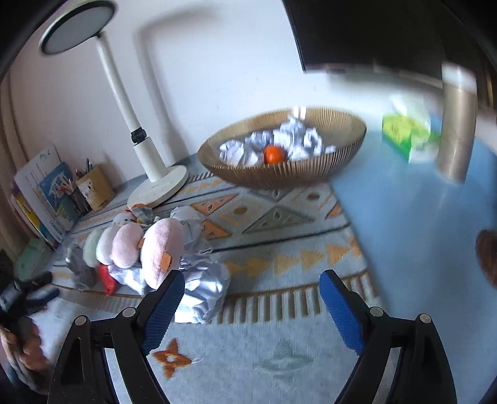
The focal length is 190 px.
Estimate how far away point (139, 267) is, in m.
0.18
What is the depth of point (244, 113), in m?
0.38
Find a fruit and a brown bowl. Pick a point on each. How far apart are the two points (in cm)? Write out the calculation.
Fruit: pixel (273, 153), depth ≈ 28.6 cm
Brown bowl: pixel (340, 129), depth ≈ 28.6 cm
Gap across the image ≈ 13.6 cm
Depth gap = 28.6 − 28.6 = 0.0 cm
Distance = √(gap across the image² + depth gap²) = √(13.6² + 0.0²) = 13.6 cm
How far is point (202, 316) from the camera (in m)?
0.15
